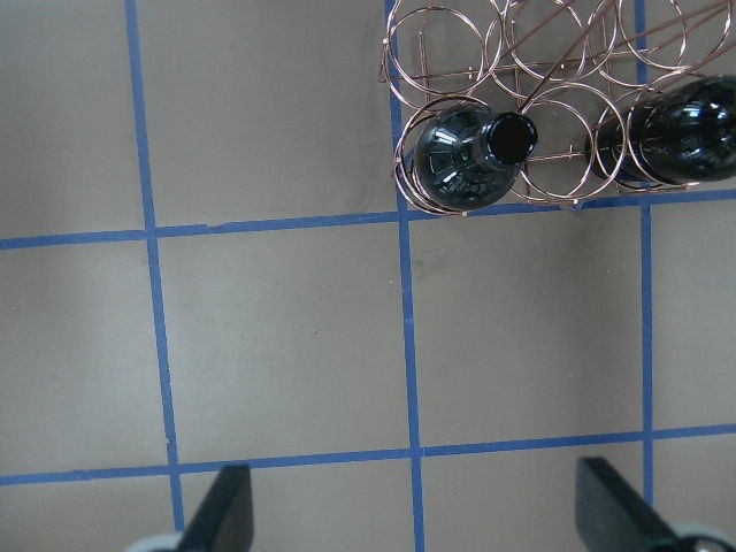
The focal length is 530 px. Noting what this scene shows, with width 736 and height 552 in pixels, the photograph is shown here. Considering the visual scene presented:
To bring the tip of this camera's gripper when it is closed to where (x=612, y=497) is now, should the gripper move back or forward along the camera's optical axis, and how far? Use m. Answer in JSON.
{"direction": "back", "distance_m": 0.037}

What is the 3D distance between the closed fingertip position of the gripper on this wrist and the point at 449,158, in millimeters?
223

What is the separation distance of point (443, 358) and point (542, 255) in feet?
0.461

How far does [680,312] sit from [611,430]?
13.8 centimetres

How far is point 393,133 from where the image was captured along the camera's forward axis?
0.509 meters

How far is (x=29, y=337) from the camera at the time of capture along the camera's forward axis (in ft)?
1.714

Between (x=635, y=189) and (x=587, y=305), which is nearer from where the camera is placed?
(x=635, y=189)

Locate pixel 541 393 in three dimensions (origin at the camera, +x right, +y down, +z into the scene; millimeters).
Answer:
(168, 123, 537)

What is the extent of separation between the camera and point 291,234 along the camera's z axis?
1.696ft

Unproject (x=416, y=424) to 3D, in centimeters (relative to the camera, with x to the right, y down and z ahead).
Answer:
(4.2, 15.4, 53.8)

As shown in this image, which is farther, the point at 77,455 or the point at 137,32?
the point at 77,455

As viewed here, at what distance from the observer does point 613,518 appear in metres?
0.122

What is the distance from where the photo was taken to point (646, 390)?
0.538m

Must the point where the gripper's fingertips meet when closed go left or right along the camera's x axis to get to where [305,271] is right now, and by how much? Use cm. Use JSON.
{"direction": "left", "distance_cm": 7.9}

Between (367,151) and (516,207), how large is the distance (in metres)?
0.155

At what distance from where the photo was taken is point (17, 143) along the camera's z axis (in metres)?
0.504

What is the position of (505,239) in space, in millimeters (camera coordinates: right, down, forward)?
(128, -32, 521)

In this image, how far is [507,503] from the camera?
54.8 centimetres

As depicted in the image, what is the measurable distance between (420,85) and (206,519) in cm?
42.2

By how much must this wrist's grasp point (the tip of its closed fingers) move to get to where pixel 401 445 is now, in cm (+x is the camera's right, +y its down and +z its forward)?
(1.7, 11.6, 38.0)

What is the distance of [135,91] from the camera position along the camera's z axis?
1.645ft

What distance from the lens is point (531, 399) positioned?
1.762ft

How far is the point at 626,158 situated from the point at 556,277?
0.145 m

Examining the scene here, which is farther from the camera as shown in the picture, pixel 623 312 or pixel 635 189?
pixel 623 312

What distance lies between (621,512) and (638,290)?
46.1 cm
